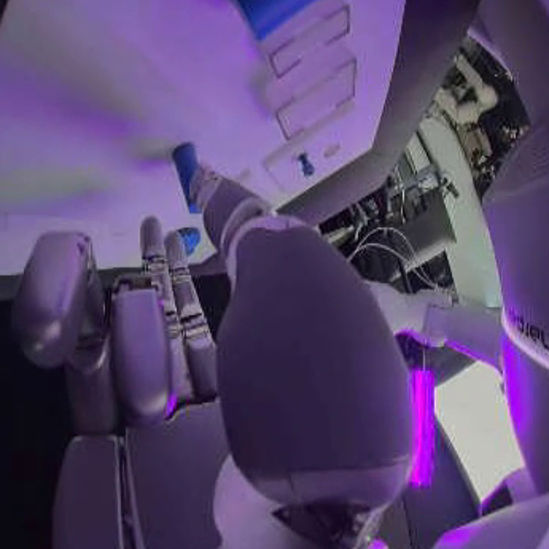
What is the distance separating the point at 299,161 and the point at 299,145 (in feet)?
0.09

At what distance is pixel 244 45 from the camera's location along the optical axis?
9.6 cm

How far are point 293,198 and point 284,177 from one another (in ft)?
0.36

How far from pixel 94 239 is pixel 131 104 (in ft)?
0.45

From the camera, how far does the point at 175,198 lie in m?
0.19

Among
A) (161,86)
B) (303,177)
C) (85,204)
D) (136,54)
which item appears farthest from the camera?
(303,177)

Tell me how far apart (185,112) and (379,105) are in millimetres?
232

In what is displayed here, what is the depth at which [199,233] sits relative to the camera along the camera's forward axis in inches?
11.39

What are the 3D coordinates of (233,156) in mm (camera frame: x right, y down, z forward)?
(-36, -88, 184)

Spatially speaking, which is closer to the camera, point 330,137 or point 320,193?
point 330,137

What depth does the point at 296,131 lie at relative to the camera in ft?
0.54

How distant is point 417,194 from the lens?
134.7cm

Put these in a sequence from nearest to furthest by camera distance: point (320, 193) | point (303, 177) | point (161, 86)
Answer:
point (161, 86) → point (303, 177) → point (320, 193)

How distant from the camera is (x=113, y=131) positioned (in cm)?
9.3

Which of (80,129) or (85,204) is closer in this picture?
(80,129)

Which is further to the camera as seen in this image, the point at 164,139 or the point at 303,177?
the point at 303,177

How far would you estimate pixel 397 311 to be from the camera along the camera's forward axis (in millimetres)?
473

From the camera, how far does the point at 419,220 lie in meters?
1.36

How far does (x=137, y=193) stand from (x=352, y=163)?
0.35 metres

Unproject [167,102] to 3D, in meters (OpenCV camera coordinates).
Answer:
(-0.061, -0.084, 0.102)

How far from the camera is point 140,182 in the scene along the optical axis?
14.4 cm

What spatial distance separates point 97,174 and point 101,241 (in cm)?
9.1

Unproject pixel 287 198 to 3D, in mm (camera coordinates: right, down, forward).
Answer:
(23, -104, 357)
